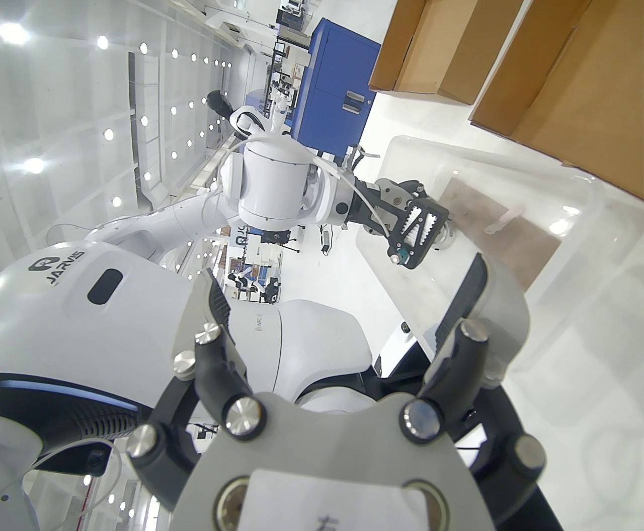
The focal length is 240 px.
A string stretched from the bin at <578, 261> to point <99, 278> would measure 55.9 centimetres.
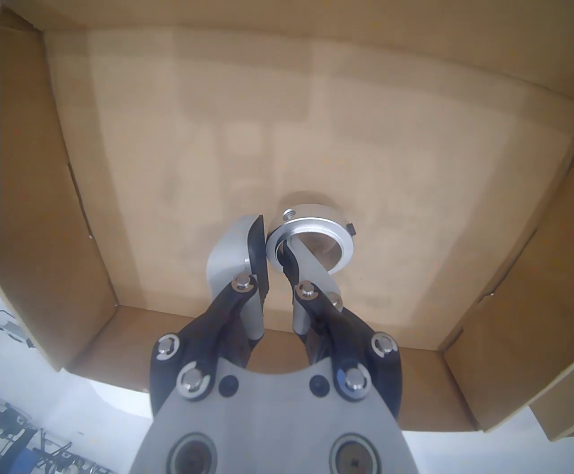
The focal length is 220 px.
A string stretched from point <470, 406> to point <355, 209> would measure 17.3 centimetres.
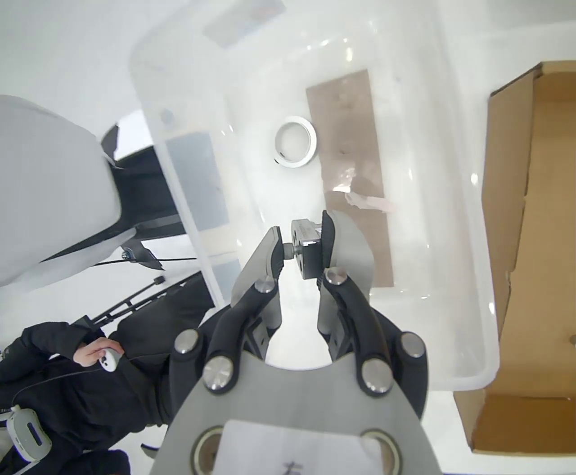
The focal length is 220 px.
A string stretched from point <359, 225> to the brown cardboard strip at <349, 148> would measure 7.6 centimetres.
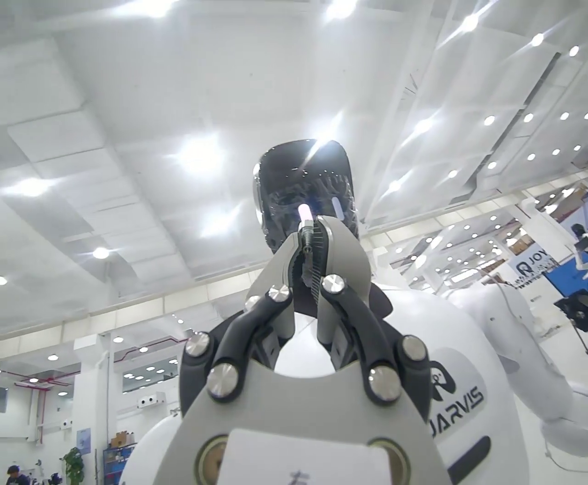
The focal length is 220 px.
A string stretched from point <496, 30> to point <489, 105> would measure 122.1 centimetres.
